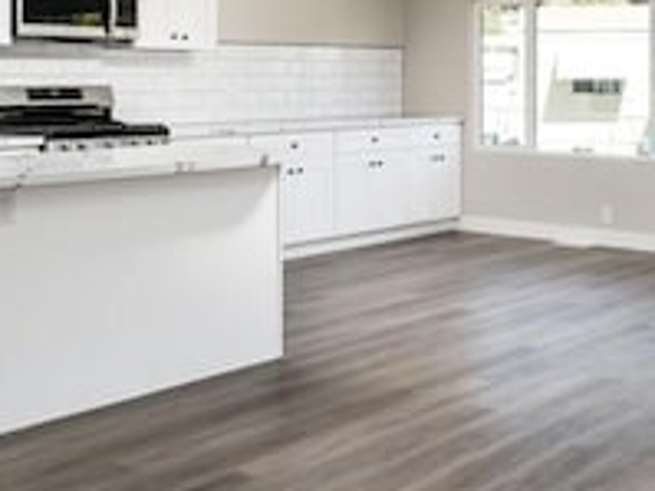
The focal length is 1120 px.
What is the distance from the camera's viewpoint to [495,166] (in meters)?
9.06

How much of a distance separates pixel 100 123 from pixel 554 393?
3857 mm

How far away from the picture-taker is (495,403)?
4.40 meters

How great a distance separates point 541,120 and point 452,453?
5390mm

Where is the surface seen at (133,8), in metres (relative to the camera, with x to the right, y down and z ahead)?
(-1.18, -1.51, 7.35)

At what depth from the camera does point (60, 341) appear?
14.6ft

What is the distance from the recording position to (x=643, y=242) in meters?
8.06

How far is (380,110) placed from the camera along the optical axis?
31.1ft

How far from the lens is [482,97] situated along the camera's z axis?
914 centimetres

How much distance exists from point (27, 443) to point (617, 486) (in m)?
2.08

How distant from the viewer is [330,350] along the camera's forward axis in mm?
5373

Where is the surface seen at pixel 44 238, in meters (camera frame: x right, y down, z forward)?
(-1.00, -0.03, 4.37)

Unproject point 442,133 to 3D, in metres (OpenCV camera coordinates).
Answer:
(0.95, -0.90, 8.99)

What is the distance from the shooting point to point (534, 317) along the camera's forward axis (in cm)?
588

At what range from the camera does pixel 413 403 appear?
446 centimetres

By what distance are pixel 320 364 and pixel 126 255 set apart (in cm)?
104
